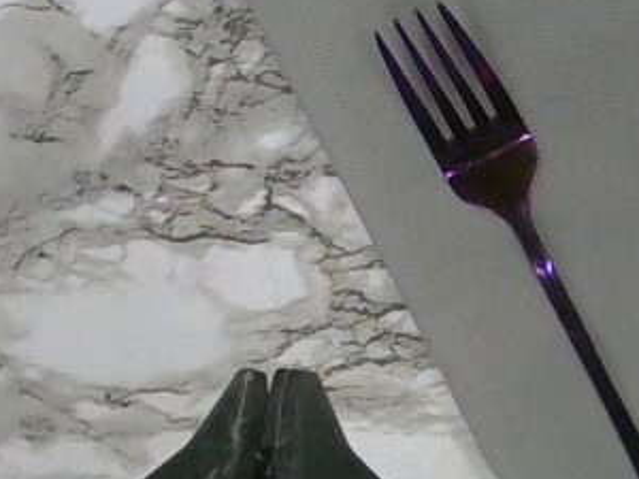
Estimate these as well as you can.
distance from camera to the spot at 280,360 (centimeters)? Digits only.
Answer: 29.2
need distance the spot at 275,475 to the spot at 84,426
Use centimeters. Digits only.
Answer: 24.4
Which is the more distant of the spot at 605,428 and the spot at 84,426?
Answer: spot at 84,426
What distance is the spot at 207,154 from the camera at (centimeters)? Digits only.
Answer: 26.7
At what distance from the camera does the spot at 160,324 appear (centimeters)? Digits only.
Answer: 29.7
